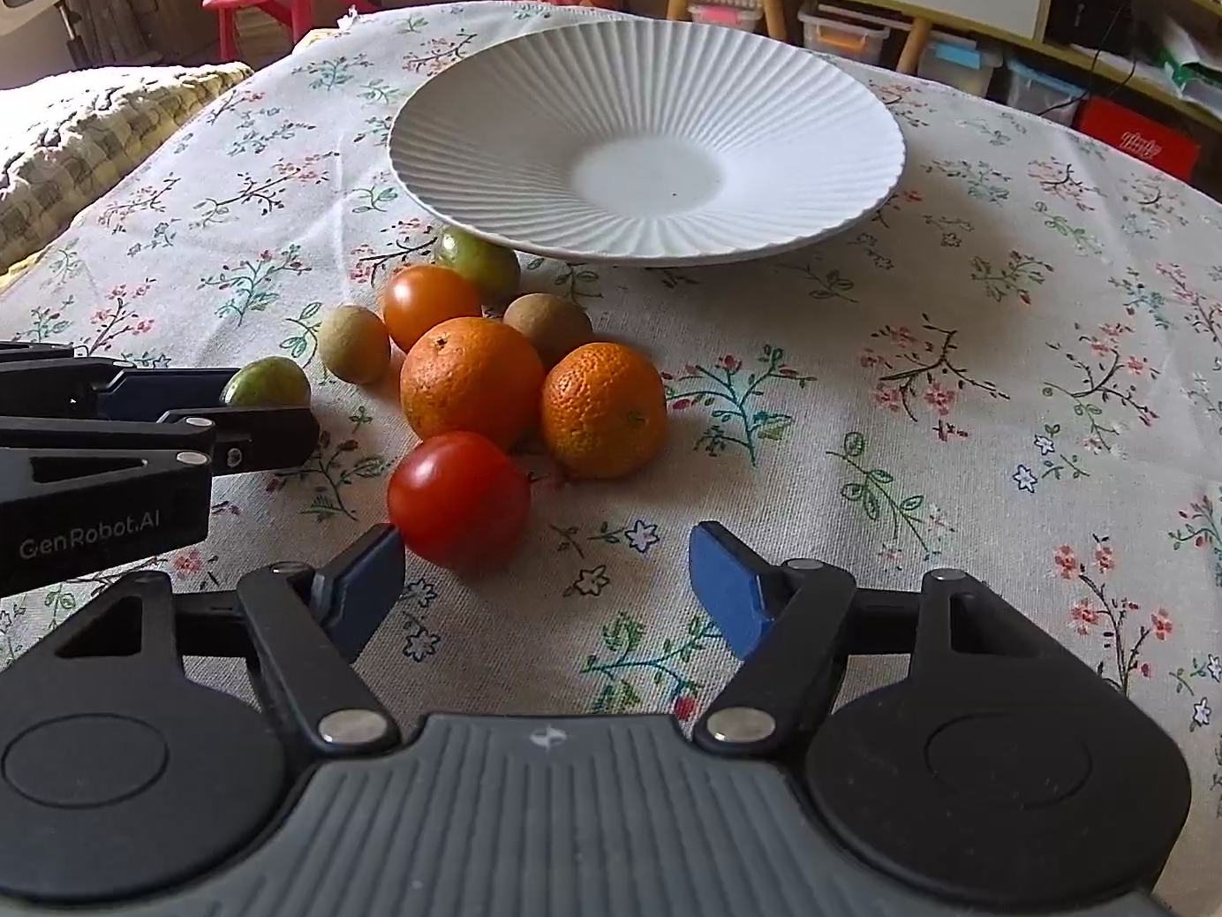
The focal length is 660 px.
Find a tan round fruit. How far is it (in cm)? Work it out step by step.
Pixel: (352, 341)
Edge pixels: (353, 305), (353, 383)
Span in the image = 383 − 305 = 78 px
Physical span ≈ 2.5 cm
Distance = focal length × physical span / span in the image = 660 × 2.5 / 78 = 21.2 cm
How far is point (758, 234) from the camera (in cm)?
19.6
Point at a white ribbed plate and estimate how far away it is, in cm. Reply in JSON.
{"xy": [627, 141], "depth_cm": 28.9}
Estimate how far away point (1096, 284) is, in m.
0.22
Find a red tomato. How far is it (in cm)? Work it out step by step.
Pixel: (460, 500)
Edge pixels: (388, 501), (529, 501)
Span in the image = 529 − 388 = 141 px
Physical span ≈ 3.4 cm
Distance = focal length × physical span / span in the image = 660 × 3.4 / 141 = 15.9 cm
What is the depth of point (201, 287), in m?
0.26
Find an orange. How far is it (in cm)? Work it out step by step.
Pixel: (602, 400)
Edge pixels: (603, 342), (603, 478)
Span in the image = 478 − 342 = 136 px
Physical span ≈ 3.5 cm
Distance = focal length × physical span / span in the image = 660 × 3.5 / 136 = 17.0 cm
